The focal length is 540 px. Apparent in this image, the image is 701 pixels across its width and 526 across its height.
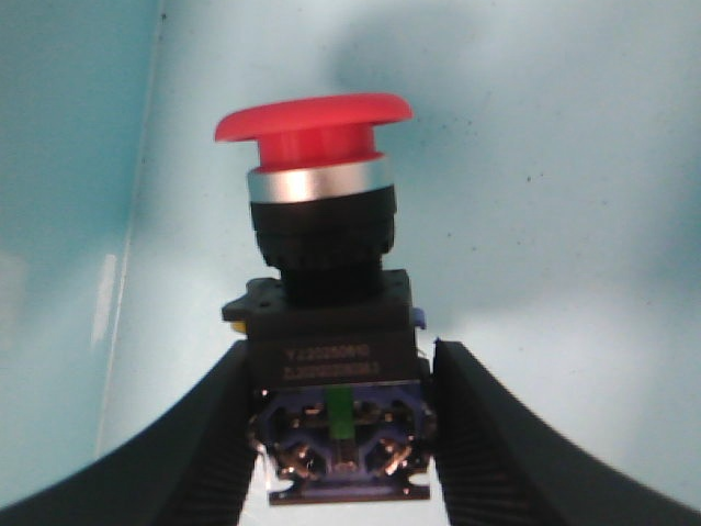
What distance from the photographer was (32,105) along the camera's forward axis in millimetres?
118

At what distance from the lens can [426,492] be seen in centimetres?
10.8

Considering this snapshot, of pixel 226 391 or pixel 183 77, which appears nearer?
pixel 226 391

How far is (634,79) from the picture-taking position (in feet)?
0.505

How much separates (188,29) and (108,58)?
3.2cm

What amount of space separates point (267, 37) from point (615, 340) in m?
0.141

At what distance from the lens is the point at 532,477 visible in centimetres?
6.8

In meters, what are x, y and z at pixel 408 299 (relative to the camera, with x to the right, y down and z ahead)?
(0.011, 0.007, 0.104)

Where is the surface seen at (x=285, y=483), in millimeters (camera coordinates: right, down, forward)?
(-13, 44, 111)

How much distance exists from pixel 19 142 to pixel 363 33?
0.312 feet

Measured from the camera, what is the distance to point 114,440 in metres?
0.189

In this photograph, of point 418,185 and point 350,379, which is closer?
point 350,379

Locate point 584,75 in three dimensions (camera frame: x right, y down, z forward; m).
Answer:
(0.067, -0.054, 0.155)

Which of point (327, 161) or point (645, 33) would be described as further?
point (645, 33)

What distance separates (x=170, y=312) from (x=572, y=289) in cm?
13.0

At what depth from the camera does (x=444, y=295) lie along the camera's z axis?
0.570 feet

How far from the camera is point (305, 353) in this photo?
10.3 cm

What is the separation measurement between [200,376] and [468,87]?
12.8 cm

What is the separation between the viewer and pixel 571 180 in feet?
0.532

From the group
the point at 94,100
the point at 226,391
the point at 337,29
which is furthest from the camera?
the point at 337,29

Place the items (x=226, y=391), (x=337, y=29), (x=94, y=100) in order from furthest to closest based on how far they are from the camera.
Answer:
(x=337, y=29) → (x=94, y=100) → (x=226, y=391)

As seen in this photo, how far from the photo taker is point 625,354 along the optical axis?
171 millimetres
